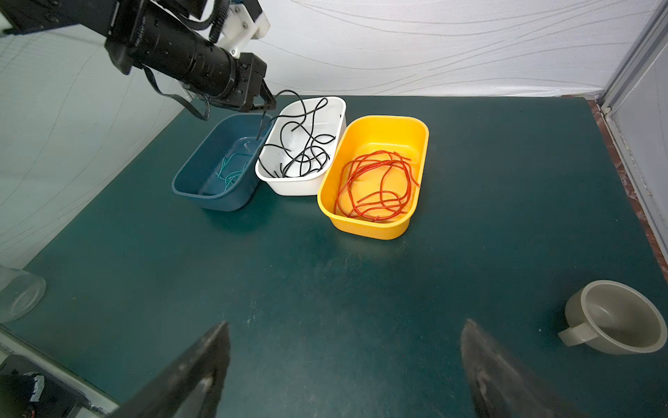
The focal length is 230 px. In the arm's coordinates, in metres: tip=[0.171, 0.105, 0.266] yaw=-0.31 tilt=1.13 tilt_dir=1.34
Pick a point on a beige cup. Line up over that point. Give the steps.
Beige cup: at (615, 321)
Where the gripper would land: (379, 375)
Offset right in the image ~ 0.279 m
Offset up in the image ~ 0.041 m
Image right, in the arm's axes = (cos(yaw), sin(yaw)) = (cos(-0.31), sin(-0.31)) = (0.952, -0.305)
Image up, in the arm's axes = (-sin(yaw), cos(yaw)) = (0.305, 0.952)
Move = offset right * image right + offset up * image up = 0.279 * (0.952, -0.305) + 0.041 * (0.305, 0.952) = (0.278, -0.046) m
New position = tip + move = (0.171, 0.105) + (0.278, -0.046) = (0.449, 0.059) m
Distance to move = sqrt(0.278**2 + (-0.046)**2) = 0.282 m
Already lined up (within 0.02 m)? 0.282 >= 0.02, so no
